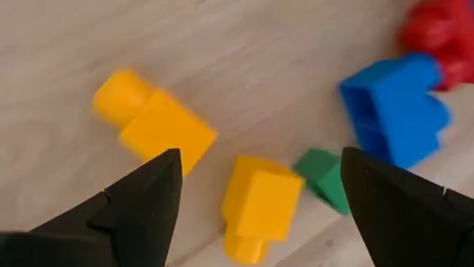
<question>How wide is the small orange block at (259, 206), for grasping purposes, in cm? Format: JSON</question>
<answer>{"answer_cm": 4}</answer>
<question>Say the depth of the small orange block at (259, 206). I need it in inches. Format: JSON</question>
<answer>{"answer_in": 8}</answer>
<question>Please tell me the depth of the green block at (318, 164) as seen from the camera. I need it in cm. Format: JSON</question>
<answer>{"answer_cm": 22}</answer>
